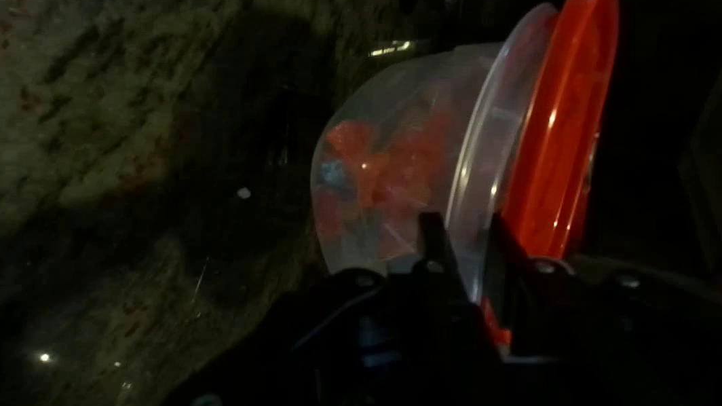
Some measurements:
the spot at pixel (96, 353) z distance from camera: 24 centimeters
3D dist the spot at pixel (174, 311) to the spot at pixel (458, 176): 21 centimeters
farther item, the spot at pixel (462, 246) vs the spot at pixel (359, 170): the spot at pixel (359, 170)
true distance the spot at pixel (462, 246) to the spot at pixel (521, 87): 6 centimeters
distance between the spot at pixel (96, 353) and the spot at pixel (359, 170): 16 centimeters
depth of the spot at pixel (521, 87): 16 centimeters
